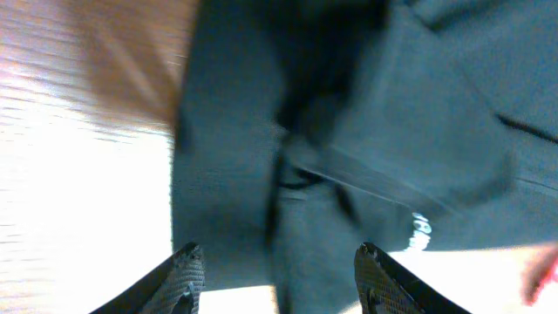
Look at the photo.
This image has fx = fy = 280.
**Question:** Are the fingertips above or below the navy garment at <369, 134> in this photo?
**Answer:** Below

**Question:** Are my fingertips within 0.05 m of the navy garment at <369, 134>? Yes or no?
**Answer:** No

